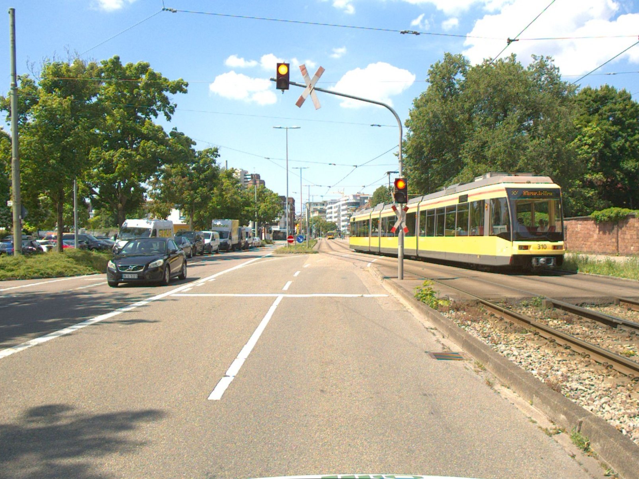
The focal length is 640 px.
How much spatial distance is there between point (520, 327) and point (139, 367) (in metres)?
6.27

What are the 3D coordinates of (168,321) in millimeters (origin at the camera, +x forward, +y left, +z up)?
(11489, 2670, -1377)

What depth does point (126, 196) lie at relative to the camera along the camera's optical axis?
3987cm

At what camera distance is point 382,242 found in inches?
1705

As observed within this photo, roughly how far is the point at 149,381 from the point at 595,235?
1272 inches

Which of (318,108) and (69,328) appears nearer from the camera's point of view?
(69,328)

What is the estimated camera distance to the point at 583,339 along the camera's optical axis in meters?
8.41

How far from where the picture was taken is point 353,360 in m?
7.92

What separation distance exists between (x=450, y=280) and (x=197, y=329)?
1064 centimetres

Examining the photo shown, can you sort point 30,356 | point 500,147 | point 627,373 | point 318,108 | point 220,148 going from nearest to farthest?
point 627,373 → point 30,356 → point 318,108 → point 500,147 → point 220,148

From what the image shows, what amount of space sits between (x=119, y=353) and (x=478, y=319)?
6.27 metres

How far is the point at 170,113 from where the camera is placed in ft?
137

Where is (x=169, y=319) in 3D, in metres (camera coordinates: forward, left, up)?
(11.68, 2.69, -1.36)

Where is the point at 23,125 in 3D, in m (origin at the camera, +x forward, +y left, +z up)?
(30.02, 13.59, 5.00)

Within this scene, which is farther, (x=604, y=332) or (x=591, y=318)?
(x=591, y=318)

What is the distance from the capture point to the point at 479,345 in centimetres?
836

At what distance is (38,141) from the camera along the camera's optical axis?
2817 centimetres

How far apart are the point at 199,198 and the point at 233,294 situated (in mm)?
44738

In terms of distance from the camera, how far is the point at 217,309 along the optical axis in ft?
43.2

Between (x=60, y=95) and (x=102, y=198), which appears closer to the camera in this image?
(x=60, y=95)

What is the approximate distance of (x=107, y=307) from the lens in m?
13.8

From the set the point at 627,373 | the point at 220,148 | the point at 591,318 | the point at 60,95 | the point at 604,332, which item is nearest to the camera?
the point at 627,373

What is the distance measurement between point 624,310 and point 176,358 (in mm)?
9455
